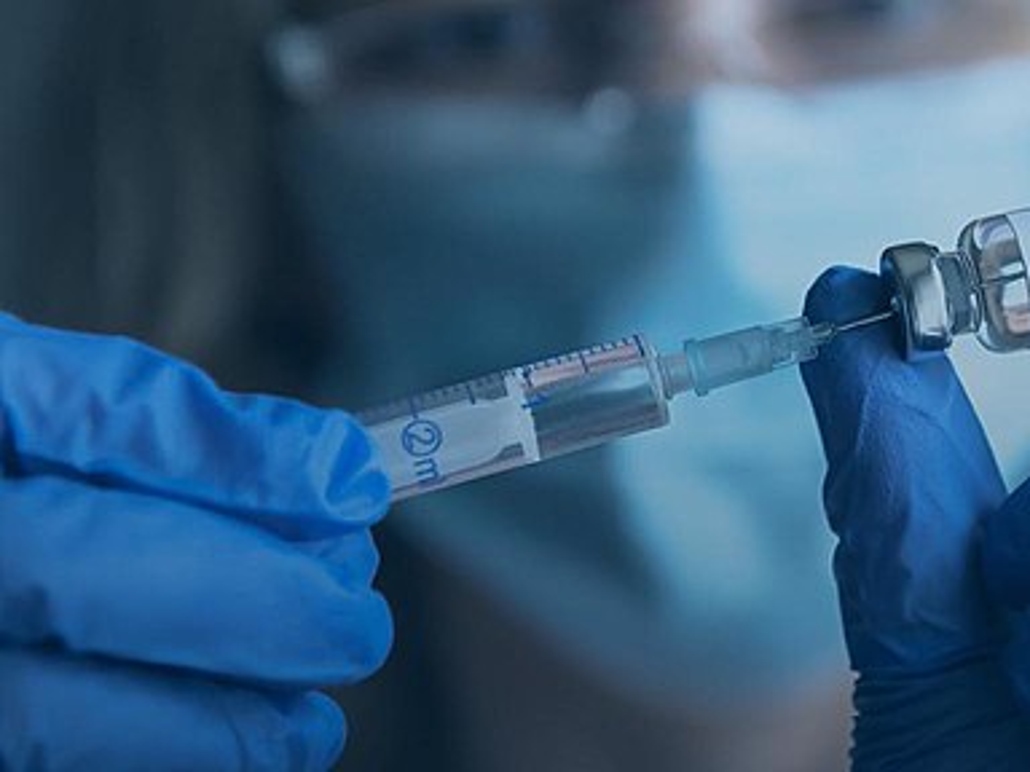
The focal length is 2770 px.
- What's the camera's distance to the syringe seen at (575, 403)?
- Looks like 338mm.
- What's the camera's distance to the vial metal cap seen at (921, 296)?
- Looks like 330mm.
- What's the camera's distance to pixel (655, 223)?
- Looks like 397mm.
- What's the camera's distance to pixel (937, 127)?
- Looks like 402mm.
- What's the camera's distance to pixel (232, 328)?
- Looks like 404mm.
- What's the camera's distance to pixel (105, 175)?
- Looks like 406mm.
